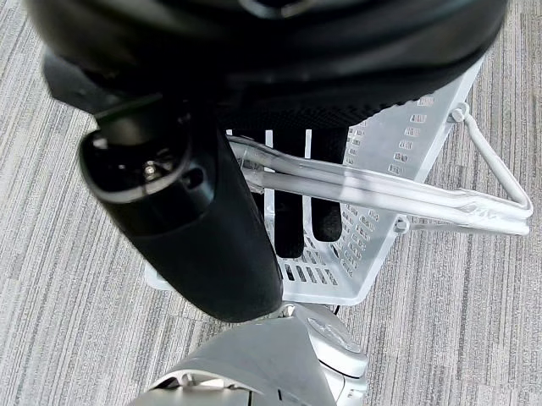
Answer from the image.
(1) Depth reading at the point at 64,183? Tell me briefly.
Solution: I'd say 66.9 cm.
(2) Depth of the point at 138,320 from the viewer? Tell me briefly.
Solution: Looks like 60.7 cm.
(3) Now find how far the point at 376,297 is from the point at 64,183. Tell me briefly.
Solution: Close to 84.0 cm.
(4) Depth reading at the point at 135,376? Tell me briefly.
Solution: Approximately 58.4 cm.
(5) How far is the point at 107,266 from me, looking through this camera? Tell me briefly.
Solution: I'd estimate 63.2 cm.
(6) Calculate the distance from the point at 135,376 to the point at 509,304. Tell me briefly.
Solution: That's roughly 89.3 cm.
